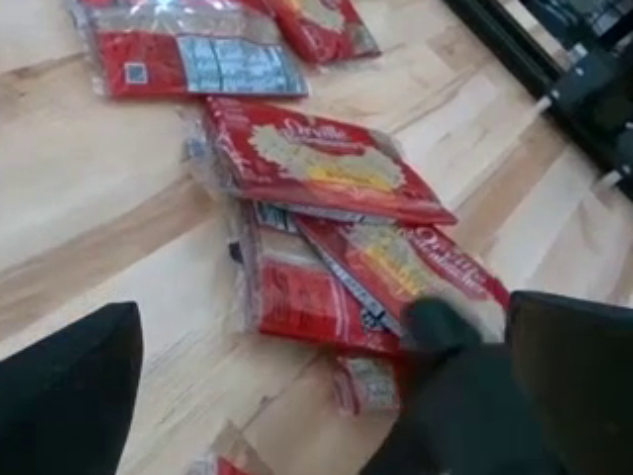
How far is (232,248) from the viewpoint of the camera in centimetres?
36.3

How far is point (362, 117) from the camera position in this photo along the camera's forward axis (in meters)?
0.517

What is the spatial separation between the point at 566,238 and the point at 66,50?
1.511 ft

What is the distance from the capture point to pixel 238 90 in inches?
16.83

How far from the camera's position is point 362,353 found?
1.189 feet

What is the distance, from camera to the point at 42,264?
0.292 meters

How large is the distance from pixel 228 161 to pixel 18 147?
11.4 centimetres

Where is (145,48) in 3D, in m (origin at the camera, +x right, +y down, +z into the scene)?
(-0.107, -0.117, 0.386)

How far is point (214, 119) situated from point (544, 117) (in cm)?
45.7

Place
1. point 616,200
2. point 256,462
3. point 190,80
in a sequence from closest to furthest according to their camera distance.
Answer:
point 256,462 < point 190,80 < point 616,200

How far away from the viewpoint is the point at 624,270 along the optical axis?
25.23 inches

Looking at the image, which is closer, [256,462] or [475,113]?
[256,462]

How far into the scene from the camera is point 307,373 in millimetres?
352

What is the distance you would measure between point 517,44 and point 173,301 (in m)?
0.577

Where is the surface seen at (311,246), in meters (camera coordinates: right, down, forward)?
(-0.004, 0.005, 0.374)

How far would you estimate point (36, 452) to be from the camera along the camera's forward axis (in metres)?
0.070

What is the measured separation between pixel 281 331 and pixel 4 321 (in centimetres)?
13.5

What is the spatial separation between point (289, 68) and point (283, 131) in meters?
0.075

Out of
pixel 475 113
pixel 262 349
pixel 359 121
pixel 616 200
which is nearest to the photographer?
pixel 262 349

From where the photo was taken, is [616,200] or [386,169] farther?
[616,200]

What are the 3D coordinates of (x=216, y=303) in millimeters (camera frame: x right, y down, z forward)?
(-54, 35, 339)

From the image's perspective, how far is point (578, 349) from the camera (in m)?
0.088

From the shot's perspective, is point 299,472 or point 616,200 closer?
point 299,472
